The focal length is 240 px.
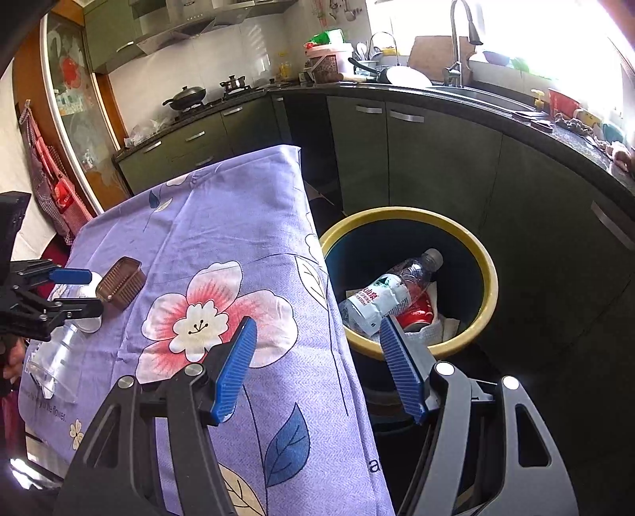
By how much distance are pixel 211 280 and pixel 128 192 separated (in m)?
1.89

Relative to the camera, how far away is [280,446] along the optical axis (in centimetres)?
12.2

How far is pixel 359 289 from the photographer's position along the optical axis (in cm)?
39.9

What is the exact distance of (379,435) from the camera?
614mm

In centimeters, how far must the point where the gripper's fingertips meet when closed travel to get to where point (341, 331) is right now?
8.5

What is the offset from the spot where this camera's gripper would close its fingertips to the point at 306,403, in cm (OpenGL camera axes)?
(-0.7, -6.0, -1.8)

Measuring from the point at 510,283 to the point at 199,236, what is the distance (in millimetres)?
706

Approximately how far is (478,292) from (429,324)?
7.7 centimetres

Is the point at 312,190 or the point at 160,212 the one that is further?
the point at 312,190

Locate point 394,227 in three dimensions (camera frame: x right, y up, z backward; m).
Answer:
(0.120, 0.052, -0.352)

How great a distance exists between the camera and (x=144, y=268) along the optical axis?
0.28 metres

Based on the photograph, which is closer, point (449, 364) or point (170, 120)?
point (449, 364)

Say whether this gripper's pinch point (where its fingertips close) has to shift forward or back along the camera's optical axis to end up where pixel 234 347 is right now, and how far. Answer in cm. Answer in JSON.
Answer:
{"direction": "back", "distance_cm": 3.6}

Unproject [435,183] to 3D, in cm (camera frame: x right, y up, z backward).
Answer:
(35.0, 22.8, -62.2)

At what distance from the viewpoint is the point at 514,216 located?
414mm

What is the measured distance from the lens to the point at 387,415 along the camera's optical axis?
0.44 m

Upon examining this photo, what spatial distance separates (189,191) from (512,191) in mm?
688

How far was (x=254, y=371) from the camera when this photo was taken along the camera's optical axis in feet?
0.54

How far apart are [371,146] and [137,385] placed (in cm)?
93.9

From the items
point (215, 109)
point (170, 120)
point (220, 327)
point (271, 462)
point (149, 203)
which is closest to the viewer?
point (271, 462)

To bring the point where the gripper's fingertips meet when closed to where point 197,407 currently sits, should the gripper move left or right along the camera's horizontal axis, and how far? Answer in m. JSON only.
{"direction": "left", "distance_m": 0.037}

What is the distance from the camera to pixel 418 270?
30.3cm

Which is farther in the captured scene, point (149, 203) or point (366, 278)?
point (149, 203)

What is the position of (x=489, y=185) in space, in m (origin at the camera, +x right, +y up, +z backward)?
(0.410, 0.181, -0.447)

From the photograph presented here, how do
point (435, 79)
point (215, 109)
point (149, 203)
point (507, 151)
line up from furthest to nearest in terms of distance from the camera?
point (215, 109) > point (435, 79) > point (149, 203) > point (507, 151)

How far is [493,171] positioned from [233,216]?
54.5 cm

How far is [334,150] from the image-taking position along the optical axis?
1.10 metres
